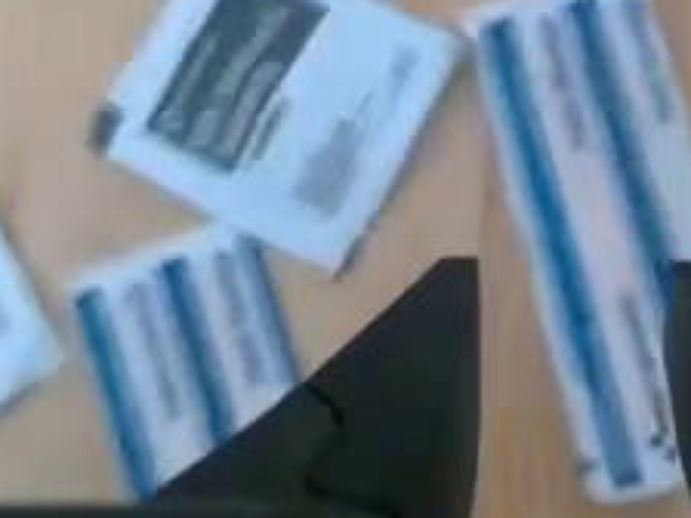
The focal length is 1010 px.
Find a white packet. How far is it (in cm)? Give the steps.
Position in the image: (282, 81)
Edge pixels: (152, 30), (403, 162)
Span in the image = √((403 - 152)² + (162 - 30)²) = 284 px
Actual span ≈ 5.6 cm
Depth = focal length · actual span / span in the image = 1010 · 5.6 / 284 = 19.9 cm
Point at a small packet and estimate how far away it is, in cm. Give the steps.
Position in the image: (180, 312)
Edge pixels: (101, 388), (285, 327)
Span in the image = √((285 - 101)² + (388 - 327)²) = 194 px
Actual span ≈ 3.5 cm
Depth = focal length · actual span / span in the image = 1010 · 3.5 / 194 = 18.2 cm
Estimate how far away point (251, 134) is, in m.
0.187
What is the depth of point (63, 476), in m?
0.175
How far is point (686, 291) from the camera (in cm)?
9.9
